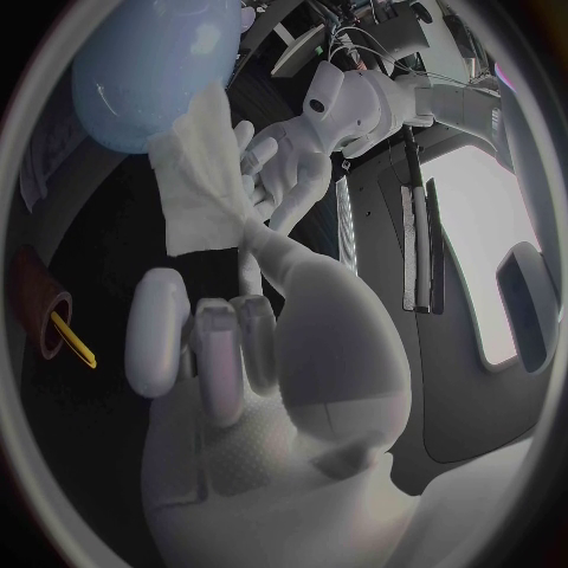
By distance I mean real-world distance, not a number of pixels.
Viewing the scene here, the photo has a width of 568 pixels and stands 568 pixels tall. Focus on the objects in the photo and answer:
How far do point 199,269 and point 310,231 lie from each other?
1.098 metres

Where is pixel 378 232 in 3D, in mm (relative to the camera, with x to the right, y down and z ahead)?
(1186, -495, 1666)

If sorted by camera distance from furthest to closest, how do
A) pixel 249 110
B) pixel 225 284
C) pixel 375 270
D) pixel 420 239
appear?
pixel 375 270 > pixel 249 110 > pixel 225 284 > pixel 420 239

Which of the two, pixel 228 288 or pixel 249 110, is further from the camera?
pixel 249 110

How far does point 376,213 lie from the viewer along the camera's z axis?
177.4 cm

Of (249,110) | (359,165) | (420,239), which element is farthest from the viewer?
(359,165)

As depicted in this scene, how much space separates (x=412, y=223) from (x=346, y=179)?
8.603 feet

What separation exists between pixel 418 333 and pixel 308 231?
1193 millimetres

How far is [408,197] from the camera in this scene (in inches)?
16.95

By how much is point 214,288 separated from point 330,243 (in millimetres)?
1505

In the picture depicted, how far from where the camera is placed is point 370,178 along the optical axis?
2.087 meters

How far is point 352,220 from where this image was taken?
2.051 metres

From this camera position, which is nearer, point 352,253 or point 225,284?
point 225,284

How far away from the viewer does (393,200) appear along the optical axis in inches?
64.81

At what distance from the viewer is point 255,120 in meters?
1.145

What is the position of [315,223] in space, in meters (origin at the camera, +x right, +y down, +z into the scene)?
(0.370, -0.501, 1.569)

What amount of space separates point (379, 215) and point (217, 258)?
1975 millimetres

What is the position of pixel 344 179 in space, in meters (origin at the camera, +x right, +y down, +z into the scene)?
(1.200, -1.535, 2.539)

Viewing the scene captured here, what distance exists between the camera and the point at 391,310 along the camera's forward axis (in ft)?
4.098

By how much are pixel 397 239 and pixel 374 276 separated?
1.435ft

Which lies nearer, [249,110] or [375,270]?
[249,110]

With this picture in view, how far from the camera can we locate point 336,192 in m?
2.504

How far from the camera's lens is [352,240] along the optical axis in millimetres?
1903
